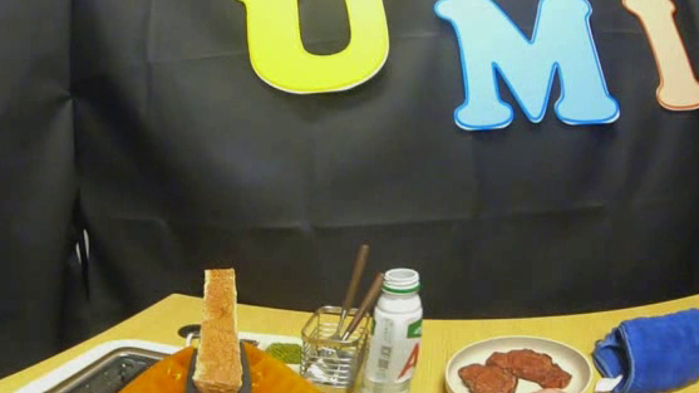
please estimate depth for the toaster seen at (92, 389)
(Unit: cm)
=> 23cm
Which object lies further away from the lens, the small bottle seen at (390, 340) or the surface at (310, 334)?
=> the surface at (310, 334)
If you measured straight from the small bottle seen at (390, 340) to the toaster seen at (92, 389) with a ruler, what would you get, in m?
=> 0.29m
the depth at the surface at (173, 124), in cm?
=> 78cm
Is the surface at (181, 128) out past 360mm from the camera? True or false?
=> true
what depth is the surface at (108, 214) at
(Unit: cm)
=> 84cm
